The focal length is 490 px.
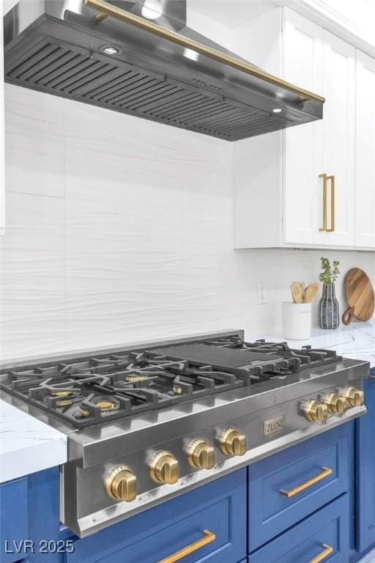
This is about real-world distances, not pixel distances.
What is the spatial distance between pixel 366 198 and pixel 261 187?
70 centimetres

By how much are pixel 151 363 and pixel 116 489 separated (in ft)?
2.05

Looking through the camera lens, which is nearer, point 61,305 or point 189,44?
point 189,44

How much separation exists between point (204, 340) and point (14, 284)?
0.80 m

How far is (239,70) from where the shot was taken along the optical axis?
4.92 ft

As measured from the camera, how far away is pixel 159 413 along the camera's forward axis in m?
1.09

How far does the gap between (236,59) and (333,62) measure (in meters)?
0.96

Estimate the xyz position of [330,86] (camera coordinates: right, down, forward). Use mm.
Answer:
(653, -887, 2246)

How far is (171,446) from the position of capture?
1.07 m

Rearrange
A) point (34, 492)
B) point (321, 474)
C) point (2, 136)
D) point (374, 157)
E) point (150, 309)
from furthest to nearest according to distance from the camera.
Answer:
point (374, 157)
point (150, 309)
point (321, 474)
point (2, 136)
point (34, 492)

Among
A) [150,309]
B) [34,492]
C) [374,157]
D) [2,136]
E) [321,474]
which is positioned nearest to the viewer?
[34,492]

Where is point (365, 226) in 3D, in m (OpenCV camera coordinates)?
(0.91, -0.28, 2.51)

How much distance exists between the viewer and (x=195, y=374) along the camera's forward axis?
1.36 m

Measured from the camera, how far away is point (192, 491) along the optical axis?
1.14m

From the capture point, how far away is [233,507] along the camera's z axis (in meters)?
1.24

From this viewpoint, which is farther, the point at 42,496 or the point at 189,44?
the point at 189,44

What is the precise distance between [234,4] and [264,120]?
0.51m

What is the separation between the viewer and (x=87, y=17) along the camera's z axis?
47.2 inches

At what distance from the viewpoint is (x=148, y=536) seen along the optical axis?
3.51ft

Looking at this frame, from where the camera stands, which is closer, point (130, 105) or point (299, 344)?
point (130, 105)

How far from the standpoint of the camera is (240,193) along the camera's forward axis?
7.35 feet

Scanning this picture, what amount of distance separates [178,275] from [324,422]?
0.85 meters

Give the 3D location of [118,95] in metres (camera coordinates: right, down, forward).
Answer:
(-0.23, -0.62, 1.64)
